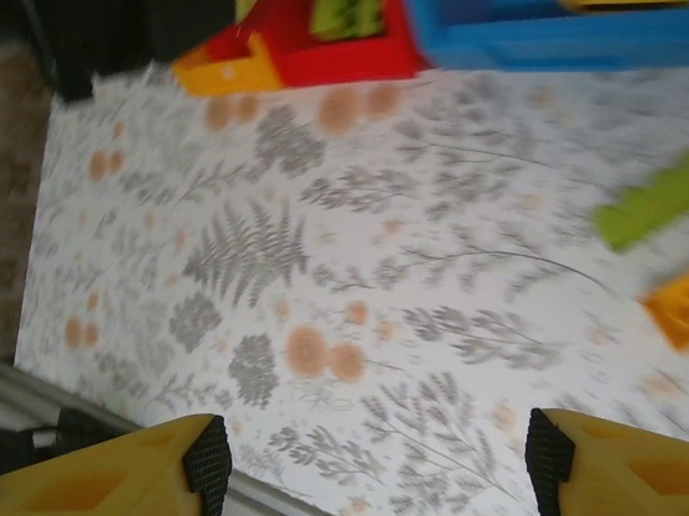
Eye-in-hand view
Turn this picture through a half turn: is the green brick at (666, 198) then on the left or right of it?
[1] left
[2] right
1
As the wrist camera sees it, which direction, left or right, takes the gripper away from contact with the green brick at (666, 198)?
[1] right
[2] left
2
